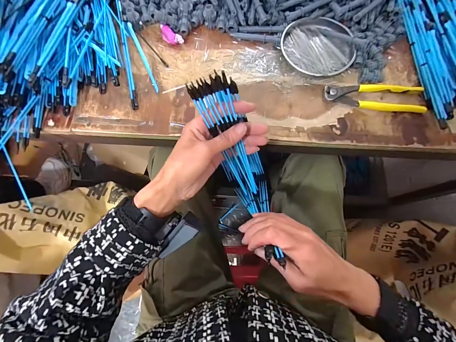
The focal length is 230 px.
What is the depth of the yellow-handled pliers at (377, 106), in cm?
39.0
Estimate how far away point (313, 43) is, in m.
0.406
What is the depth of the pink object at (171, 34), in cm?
42.9
